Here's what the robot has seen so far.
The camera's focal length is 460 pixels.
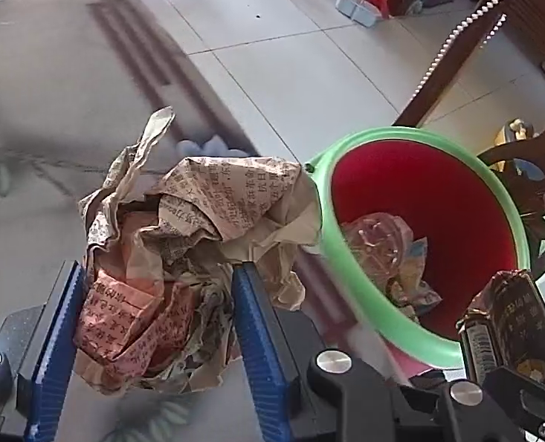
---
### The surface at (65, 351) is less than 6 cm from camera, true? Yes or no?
no

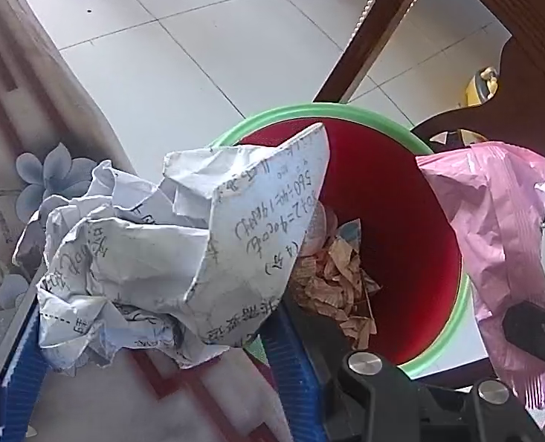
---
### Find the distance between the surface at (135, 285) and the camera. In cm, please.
~9.0 cm

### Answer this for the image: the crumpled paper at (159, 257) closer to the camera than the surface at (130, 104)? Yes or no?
yes

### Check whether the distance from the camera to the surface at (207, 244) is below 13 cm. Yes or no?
yes

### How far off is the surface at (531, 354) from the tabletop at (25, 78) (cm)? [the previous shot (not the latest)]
~37.3 cm

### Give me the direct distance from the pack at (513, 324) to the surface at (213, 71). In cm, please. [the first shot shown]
~142.4 cm

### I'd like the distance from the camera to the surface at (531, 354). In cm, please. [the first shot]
~18.5 cm

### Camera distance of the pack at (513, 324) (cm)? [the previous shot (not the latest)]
~18.5 cm

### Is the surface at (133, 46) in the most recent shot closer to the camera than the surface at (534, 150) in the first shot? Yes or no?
no

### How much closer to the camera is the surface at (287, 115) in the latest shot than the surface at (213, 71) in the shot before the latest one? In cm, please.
107.8 cm

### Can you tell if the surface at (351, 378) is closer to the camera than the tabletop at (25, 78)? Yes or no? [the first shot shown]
yes

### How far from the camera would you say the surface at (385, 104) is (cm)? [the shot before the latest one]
~171.6 cm

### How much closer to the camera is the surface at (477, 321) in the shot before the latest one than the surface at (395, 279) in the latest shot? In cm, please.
27.4 cm

